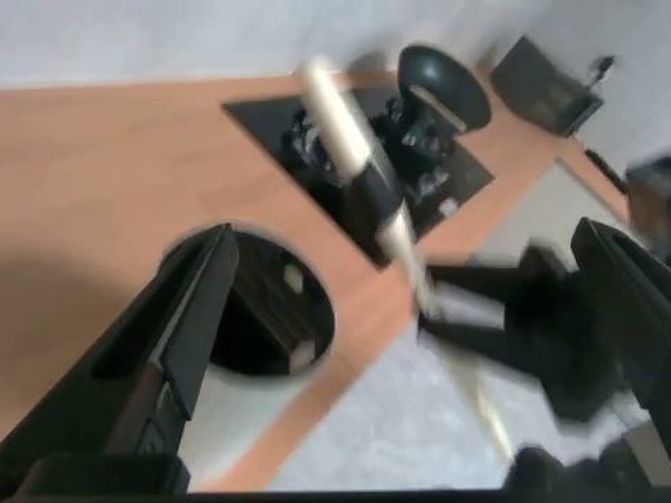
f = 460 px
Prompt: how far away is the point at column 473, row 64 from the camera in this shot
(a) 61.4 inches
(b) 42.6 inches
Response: a

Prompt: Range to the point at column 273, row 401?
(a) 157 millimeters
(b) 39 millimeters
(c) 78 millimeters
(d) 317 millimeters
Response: d

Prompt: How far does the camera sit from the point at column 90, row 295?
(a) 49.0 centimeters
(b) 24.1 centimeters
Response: a

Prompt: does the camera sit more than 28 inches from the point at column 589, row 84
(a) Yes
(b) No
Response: a

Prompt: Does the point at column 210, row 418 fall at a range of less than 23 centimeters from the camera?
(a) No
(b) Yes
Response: a

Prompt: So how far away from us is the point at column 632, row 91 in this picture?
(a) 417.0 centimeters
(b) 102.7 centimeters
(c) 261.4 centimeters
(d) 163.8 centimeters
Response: d

